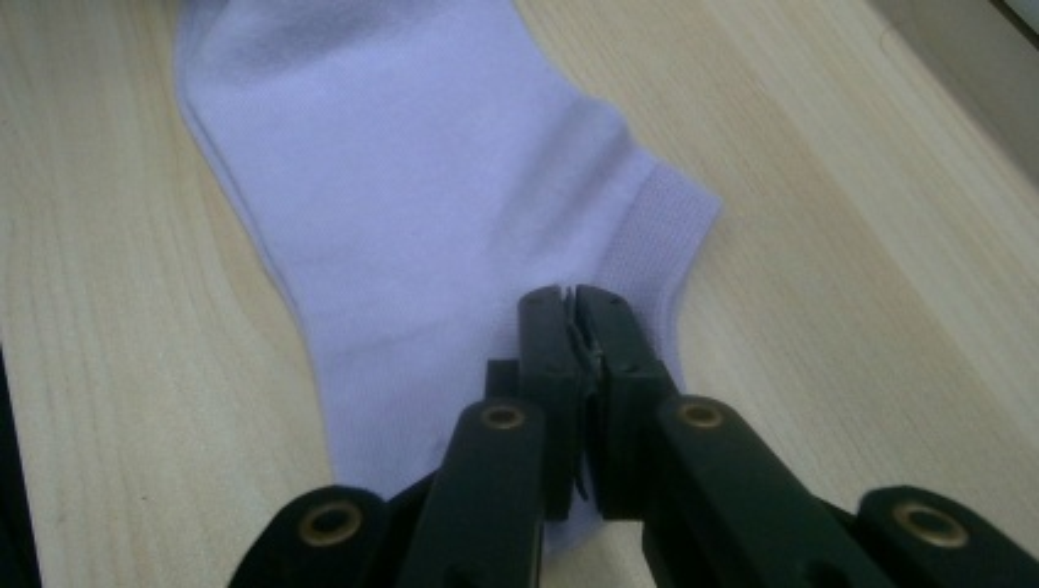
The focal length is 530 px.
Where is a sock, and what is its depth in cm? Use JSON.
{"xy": [442, 187], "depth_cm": 11.5}
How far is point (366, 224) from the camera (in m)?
0.112
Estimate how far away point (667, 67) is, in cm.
14.2
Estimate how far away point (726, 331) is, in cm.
12.0
